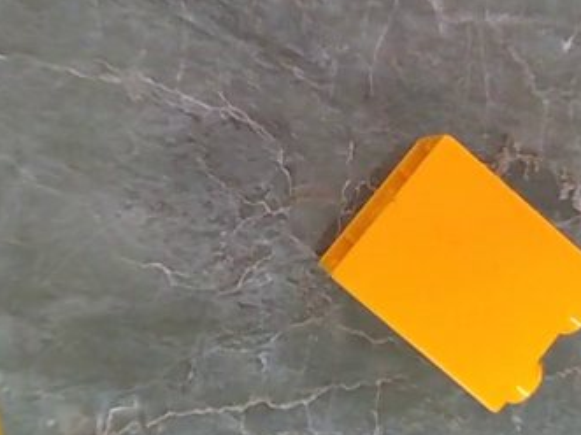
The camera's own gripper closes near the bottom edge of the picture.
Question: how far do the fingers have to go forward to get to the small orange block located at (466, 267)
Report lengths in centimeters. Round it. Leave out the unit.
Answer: 3

